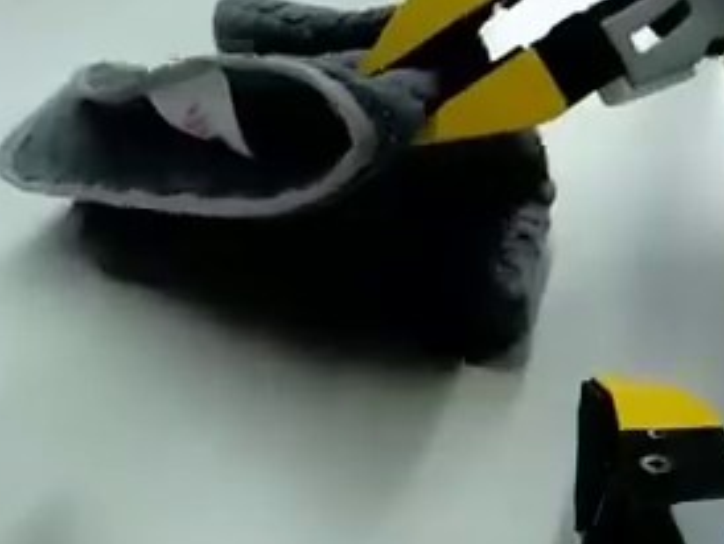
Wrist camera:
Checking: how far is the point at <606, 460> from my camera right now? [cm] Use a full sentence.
From the lens, the point at <606, 460> is about 9.0 cm away.
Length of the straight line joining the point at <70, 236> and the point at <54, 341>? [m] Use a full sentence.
The vector from the point at <70, 236> to the point at <54, 341> has a length of 0.070 m.
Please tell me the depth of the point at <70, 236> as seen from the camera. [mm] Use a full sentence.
In camera coordinates, the point at <70, 236> has a depth of 236 mm.
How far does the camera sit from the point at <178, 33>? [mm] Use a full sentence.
The z-distance from the camera to the point at <178, 33> is 510 mm.
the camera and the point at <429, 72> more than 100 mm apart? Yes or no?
yes
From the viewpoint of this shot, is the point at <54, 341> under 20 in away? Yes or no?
yes
